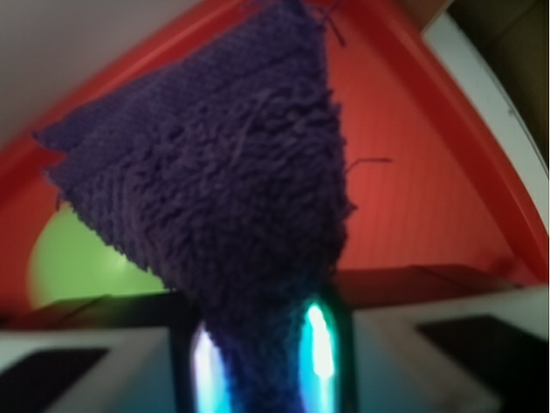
the spot at x=375, y=55 z-depth (centimeters): 16.3
depth to the spot at x=383, y=191 (centimeters): 15.9
the spot at x=406, y=154 camera distance (centimeters): 16.0
measured depth of the spot at x=450, y=34 (centimeters): 16.6
lens-to-spot at x=478, y=154 distance (centimeters): 15.1
the spot at x=39, y=215 depth (centimeters): 15.9
camera depth of the spot at x=55, y=283 (centimeters): 15.6
the spot at x=39, y=215 to the spot at x=375, y=55 straight line (centimeters): 22.0
